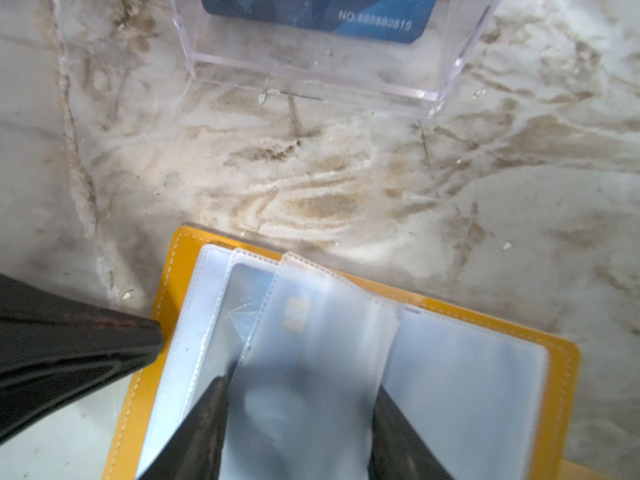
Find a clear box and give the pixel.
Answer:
(316, 75)

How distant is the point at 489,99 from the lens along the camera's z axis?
0.380 ft

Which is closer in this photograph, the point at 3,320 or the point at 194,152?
the point at 3,320

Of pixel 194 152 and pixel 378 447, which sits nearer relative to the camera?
pixel 378 447

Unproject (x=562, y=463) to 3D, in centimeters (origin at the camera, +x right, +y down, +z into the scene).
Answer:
(8.8, 7.6, 10.8)

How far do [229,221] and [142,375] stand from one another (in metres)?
0.065

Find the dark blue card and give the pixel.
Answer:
(316, 12)

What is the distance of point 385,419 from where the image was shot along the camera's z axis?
7.6cm

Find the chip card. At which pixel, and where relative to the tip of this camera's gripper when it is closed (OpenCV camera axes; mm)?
(297,311), offset (2, -26, 0)

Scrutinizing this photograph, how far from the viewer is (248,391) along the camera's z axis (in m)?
0.090

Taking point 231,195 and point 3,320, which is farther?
point 231,195

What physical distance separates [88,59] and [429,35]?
0.146m

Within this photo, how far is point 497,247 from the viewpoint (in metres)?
0.113

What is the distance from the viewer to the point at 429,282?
111 mm

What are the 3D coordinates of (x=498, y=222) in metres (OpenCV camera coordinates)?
(0.070, -0.006, 0.114)

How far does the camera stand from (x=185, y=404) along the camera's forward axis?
9.5 cm

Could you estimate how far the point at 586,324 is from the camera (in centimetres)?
11.3

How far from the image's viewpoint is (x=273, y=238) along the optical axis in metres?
0.108

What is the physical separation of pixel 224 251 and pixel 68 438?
9.6 centimetres

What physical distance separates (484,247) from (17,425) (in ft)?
0.549

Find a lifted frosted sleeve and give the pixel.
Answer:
(324, 332)
